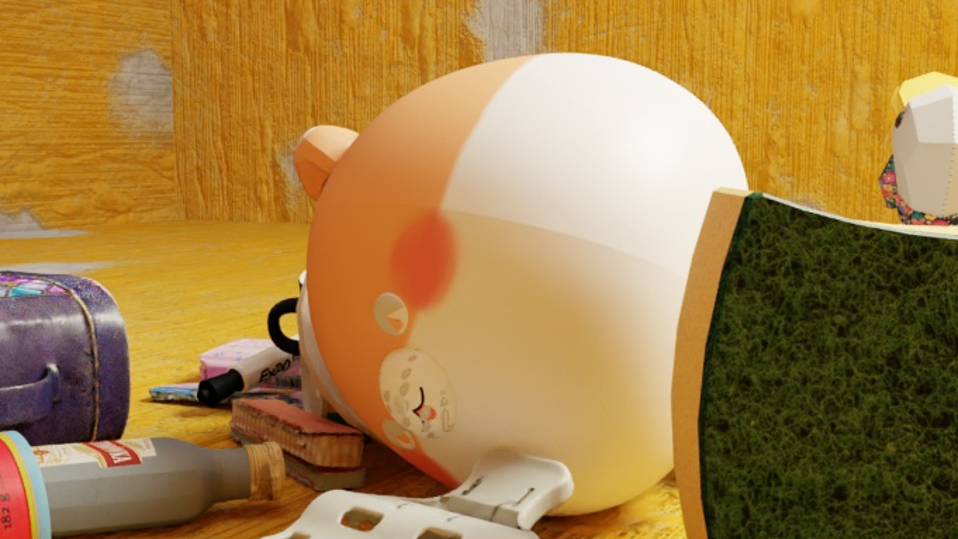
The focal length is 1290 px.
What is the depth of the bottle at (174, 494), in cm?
73.9
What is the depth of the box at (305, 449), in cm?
88.3
